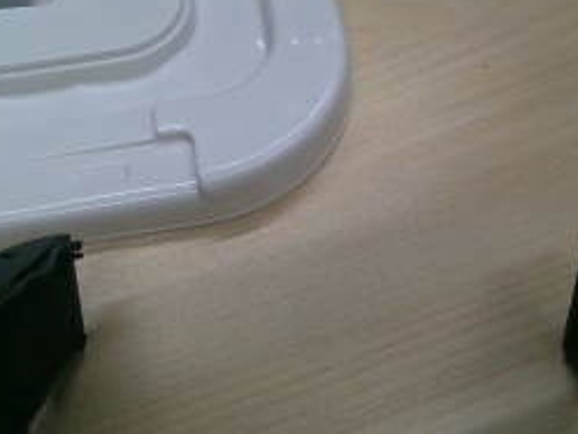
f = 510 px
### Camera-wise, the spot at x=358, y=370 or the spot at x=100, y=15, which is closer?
The spot at x=358, y=370.

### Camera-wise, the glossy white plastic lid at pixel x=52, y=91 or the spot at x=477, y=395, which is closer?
The spot at x=477, y=395.

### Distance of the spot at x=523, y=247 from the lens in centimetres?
10.9 cm.

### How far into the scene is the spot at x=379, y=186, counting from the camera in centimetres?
11.5 cm.

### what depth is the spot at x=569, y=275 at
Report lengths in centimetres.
10.6 cm.

